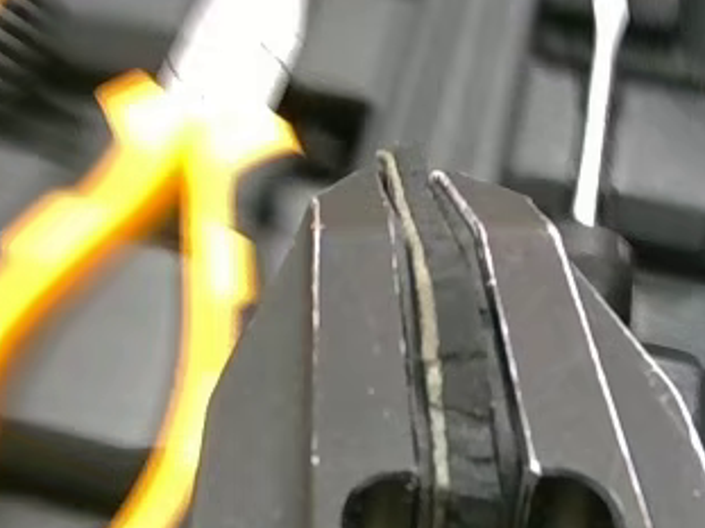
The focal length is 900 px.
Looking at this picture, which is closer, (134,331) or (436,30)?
(134,331)

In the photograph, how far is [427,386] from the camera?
2.47 inches

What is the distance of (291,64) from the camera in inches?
6.93

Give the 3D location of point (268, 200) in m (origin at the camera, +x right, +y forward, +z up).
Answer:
(-0.015, 0.159, 0.011)

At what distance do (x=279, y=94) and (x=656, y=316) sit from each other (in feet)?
0.28

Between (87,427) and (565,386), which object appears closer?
(565,386)

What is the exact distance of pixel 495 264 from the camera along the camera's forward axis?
71mm

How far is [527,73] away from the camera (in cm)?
18.1

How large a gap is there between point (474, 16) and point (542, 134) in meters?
0.03

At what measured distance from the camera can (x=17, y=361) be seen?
0.15 meters

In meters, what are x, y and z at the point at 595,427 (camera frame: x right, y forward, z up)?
(0.016, 0.061, -0.011)

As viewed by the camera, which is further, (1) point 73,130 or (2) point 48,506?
(1) point 73,130

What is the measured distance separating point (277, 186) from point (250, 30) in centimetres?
4.0

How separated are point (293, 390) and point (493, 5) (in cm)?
14.1

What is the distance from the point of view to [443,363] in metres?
0.06

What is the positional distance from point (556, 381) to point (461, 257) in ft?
0.04

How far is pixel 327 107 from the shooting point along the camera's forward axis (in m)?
0.17

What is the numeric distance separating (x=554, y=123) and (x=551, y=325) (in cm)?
11.6

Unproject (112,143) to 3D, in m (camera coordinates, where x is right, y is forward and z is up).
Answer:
(-0.045, 0.166, 0.022)

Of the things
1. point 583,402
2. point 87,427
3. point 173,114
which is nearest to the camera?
point 583,402

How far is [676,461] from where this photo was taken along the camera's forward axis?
60mm

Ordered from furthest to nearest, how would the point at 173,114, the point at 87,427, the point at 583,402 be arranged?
the point at 173,114 → the point at 87,427 → the point at 583,402

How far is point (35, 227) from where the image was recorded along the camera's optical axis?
6.06 inches
